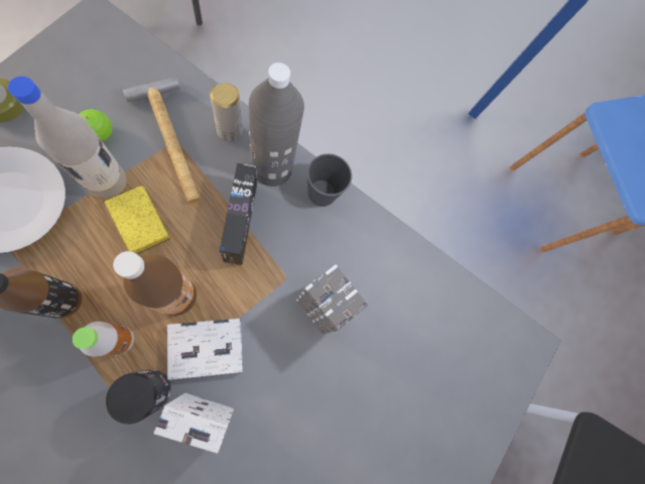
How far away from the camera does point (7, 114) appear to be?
2.558 ft

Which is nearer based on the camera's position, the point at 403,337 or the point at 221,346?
the point at 221,346

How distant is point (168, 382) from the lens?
71.3cm

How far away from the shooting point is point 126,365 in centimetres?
72.1

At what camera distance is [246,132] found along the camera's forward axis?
87.2 cm

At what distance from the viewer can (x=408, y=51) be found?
1872 mm

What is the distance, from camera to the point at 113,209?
2.495 feet

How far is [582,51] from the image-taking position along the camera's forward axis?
204.1 cm

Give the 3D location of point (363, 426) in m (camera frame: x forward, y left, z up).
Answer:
(0.758, -0.077, -0.346)

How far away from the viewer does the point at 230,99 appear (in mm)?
738

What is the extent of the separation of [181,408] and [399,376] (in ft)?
1.35

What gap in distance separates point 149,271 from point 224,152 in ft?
1.32

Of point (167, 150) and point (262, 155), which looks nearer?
point (262, 155)

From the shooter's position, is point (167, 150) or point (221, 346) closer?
point (221, 346)

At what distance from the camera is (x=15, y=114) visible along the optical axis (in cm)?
79.3

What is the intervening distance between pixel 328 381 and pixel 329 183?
40.5cm

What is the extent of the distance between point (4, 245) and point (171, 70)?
1.571ft

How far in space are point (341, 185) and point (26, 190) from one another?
0.60 m

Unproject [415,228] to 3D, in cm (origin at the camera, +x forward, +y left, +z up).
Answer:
(165.2, -38.2, 5.6)

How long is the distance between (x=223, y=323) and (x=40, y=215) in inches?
15.74

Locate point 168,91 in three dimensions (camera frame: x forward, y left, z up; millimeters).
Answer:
(855, 326, 319)
